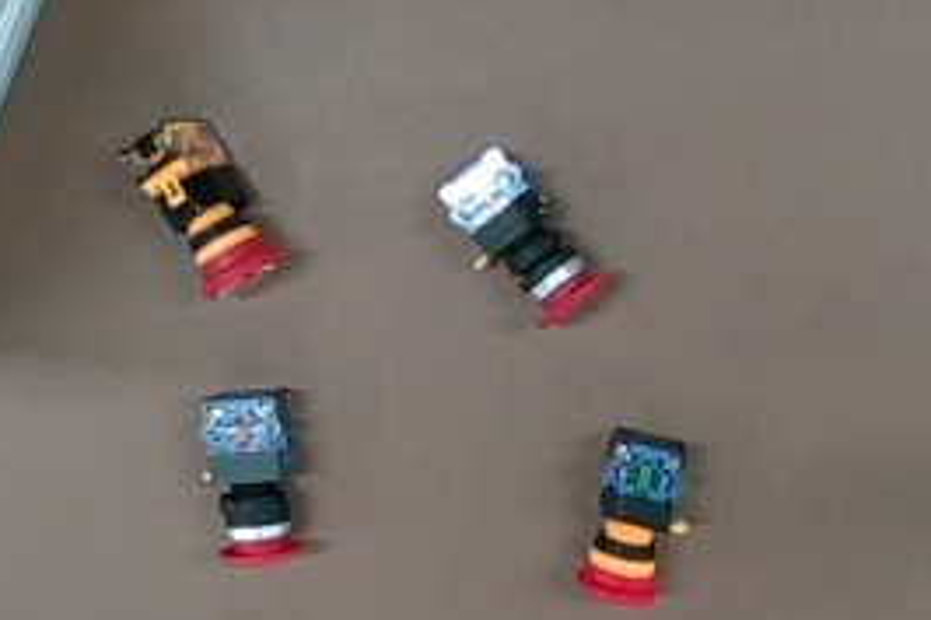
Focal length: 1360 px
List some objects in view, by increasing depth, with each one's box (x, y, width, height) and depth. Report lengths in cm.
small toy figure: [119, 119, 161, 182], 58.7 cm
small toy figure: [438, 147, 171, 182], 59.2 cm
small toy figure: [578, 427, 112, 179], 60.8 cm
small toy figure: [200, 389, 101, 178], 61.1 cm

